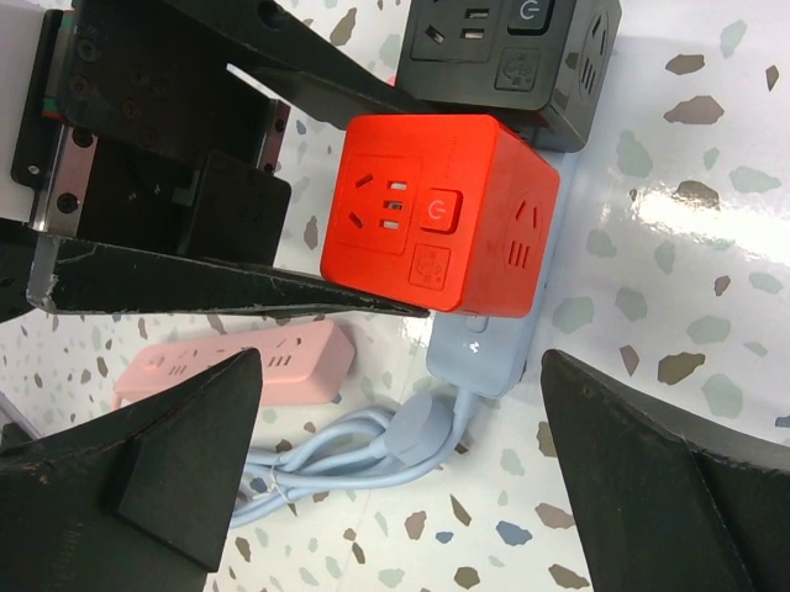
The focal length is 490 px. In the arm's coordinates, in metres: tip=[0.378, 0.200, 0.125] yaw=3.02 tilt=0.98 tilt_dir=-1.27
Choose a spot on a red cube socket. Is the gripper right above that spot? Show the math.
Red cube socket: pixel (442, 209)
Going straight down, the gripper lands at: (500, 339)
Gap right in the picture ≈ 0.014 m (as if seen from straight overhead; perspective puts the point's pixel left of the landing spot)
Gap up in the picture ≈ 0.045 m
Picture right, in the arm's axes = (cos(yaw), sin(yaw)) = (cos(3.02), sin(3.02)) = (-0.993, 0.121)
Picture up, in the arm's axes = (-sin(yaw), cos(yaw)) = (-0.121, -0.993)
Move = gap right · picture right + gap up · picture up = 0.014 · (-0.993, 0.121) + 0.045 · (-0.121, -0.993) = (-0.019, -0.043) m
New position = tip + move = (0.378, 0.200) + (-0.019, -0.043) = (0.359, 0.157) m
Distance to move = √((-0.019)² + (-0.043)²) = 0.047 m
Lined up (within 0.02 m)? 0.047 ≥ 0.02, so no
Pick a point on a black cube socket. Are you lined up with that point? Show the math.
Black cube socket: pixel (525, 62)
Going straight down, the gripper lands at: (500, 339)
Gap right in the picture ≈ 0.032 m
Gap up in the picture ≈ 0.093 m
Picture right, in the arm's axes = (cos(yaw), sin(yaw)) = (cos(3.02), sin(3.02)) = (-0.993, 0.121)
Picture up, in the arm's axes = (-sin(yaw), cos(yaw)) = (-0.121, -0.993)
Move = gap right · picture right + gap up · picture up = 0.032 · (-0.993, 0.121) + 0.093 · (-0.121, -0.993) = (-0.043, -0.088) m
New position = tip + move = (0.378, 0.200) + (-0.043, -0.088) = (0.335, 0.112) m
Distance to move = √((-0.043)² + (-0.088)²) = 0.098 m
Lined up (within 0.02 m)? 0.098 ≥ 0.02, so no
